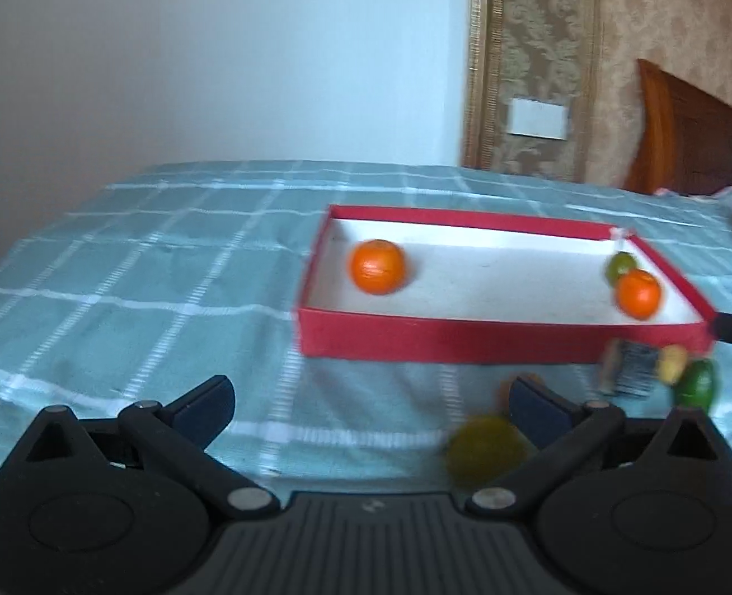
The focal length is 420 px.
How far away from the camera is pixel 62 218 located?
17.47 inches

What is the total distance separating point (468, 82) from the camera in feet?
2.645

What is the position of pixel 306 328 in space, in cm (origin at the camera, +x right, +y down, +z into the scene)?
(-3.3, 1.8, 23.3)

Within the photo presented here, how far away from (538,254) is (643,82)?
1058 millimetres

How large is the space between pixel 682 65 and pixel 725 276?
116.4cm

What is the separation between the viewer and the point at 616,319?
0.291 meters

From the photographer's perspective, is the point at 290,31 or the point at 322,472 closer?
the point at 322,472

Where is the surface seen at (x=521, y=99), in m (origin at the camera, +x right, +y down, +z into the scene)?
(0.369, -0.466, 0.861)

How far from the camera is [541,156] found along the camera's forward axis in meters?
0.946

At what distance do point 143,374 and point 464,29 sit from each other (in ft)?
2.976

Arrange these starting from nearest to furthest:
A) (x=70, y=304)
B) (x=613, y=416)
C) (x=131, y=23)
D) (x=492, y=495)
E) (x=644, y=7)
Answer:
(x=492, y=495) → (x=613, y=416) → (x=70, y=304) → (x=131, y=23) → (x=644, y=7)

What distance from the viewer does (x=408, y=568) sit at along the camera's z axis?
4.8cm

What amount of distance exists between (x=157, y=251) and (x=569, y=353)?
1.168 feet

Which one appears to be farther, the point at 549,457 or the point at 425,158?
the point at 425,158

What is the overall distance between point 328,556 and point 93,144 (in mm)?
1006

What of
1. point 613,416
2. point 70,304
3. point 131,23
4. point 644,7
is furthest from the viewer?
point 644,7

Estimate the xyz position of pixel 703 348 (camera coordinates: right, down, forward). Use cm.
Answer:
(25.5, 4.3, 23.8)

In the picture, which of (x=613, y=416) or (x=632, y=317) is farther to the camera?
(x=632, y=317)

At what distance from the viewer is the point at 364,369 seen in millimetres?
238

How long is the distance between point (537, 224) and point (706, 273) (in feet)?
0.823

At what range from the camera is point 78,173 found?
771 mm

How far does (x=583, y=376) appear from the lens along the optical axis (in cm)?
23.4

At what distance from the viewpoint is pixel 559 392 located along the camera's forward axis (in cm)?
22.2
